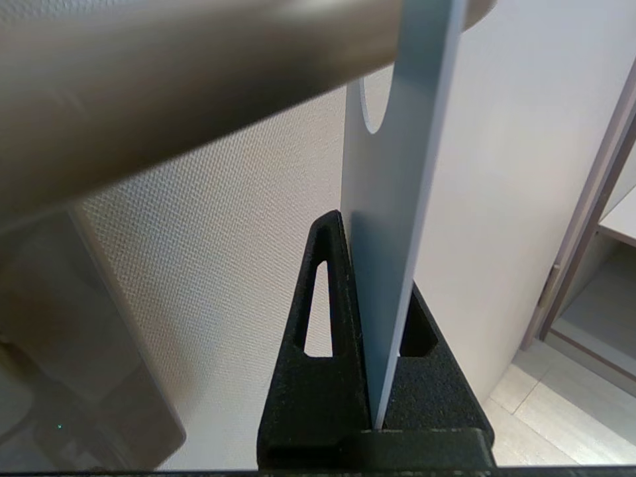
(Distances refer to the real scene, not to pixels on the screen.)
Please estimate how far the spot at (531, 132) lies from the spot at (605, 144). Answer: Just about 39.7cm.
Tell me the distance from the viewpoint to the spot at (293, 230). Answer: Somewhere near 23.4cm.
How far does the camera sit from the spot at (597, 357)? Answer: Roughly 102.8cm from the viewpoint.
